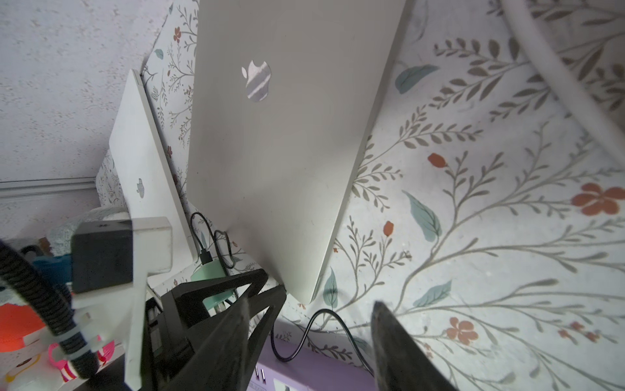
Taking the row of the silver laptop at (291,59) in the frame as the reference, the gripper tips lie below it.
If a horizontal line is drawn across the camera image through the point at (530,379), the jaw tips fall above it.
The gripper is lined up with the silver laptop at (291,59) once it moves 0.015 metres to the left and 0.098 metres up.
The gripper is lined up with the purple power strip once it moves 0.003 metres to the right and 0.125 metres down.
